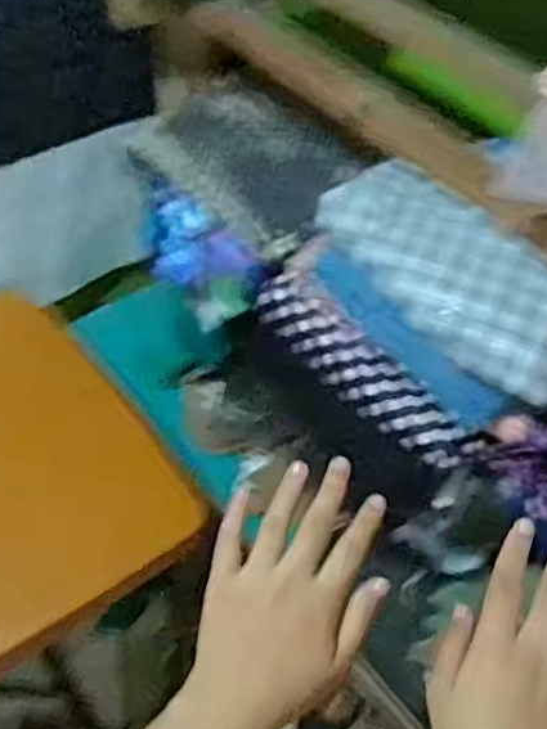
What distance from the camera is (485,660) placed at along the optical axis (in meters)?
0.374

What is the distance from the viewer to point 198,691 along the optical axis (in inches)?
14.58

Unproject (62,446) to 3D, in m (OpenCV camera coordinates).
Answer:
(-0.244, 0.096, 0.838)

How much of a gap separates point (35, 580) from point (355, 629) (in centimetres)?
51.7

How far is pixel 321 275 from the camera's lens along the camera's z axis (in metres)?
0.619

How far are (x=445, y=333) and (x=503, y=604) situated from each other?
211mm

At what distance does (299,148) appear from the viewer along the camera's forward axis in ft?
2.627

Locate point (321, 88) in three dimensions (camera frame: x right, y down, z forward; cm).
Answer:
(4.1, -23.4, 64.9)

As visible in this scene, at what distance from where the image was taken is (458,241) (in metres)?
0.572

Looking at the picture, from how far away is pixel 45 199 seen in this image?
3.364ft

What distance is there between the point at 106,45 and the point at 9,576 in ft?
2.137

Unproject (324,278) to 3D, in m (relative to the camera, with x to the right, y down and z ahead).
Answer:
(0.043, -0.070, 0.615)

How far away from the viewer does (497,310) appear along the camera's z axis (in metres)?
0.529

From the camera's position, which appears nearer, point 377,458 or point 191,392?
point 377,458

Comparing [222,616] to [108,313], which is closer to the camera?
[222,616]

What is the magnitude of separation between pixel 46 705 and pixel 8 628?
1.921 ft

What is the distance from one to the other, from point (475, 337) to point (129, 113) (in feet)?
2.123

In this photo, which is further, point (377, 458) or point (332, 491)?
point (377, 458)

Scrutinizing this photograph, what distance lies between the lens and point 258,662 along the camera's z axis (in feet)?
1.215

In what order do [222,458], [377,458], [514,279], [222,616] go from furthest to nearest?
1. [222,458]
2. [377,458]
3. [514,279]
4. [222,616]

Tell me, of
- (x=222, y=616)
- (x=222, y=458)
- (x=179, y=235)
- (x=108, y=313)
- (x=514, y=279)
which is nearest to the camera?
(x=222, y=616)

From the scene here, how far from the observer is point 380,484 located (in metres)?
0.883

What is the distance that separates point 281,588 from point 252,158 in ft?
1.763
